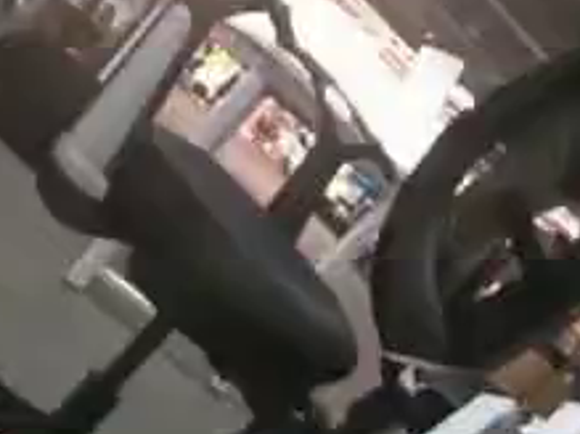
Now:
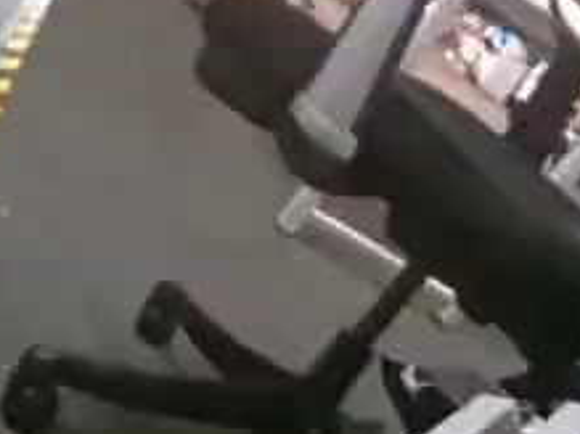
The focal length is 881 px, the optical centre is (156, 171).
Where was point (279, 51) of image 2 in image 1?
[53, 93]
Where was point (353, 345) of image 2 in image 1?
[99, 389]
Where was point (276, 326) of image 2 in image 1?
[47, 377]
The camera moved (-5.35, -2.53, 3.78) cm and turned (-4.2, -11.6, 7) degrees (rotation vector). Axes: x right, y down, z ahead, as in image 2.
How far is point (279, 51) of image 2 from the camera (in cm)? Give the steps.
In image 1: (53, 93)
Lens distortion: small
Corrected for the turn = (53, 93) rotated by (4.2, 11.6, -7) degrees = (219, 30)
Parallax in x = 219 - 279 = -60 px
Pixels from centre = 219 - 156 = 63 px
Depth = (focal length * move right - pixels from centre * move ahead) / parallax = (881 * (-5.35) - 63 * 3.78) / (-60) = (-4713.35 - 238.14) / (-60) = -4951.49 / (-60) = 82.5 cm
